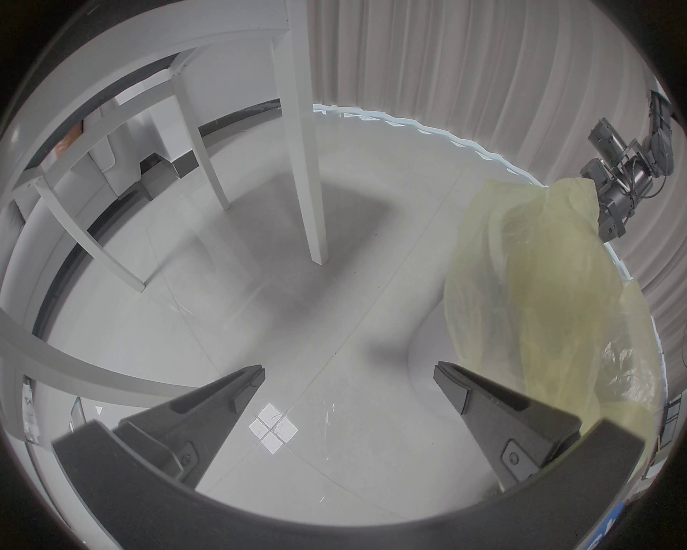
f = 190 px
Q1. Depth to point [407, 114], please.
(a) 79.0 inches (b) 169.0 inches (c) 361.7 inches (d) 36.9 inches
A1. d

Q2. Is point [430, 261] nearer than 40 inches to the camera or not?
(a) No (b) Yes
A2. b

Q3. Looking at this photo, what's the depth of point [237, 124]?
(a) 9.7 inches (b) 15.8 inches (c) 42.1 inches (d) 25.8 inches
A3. c

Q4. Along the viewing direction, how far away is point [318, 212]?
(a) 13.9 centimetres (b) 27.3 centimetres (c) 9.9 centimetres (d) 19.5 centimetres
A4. b

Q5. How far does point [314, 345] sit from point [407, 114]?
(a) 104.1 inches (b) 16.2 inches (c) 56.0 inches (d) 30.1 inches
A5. c

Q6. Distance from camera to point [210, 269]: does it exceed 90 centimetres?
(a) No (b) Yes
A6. a

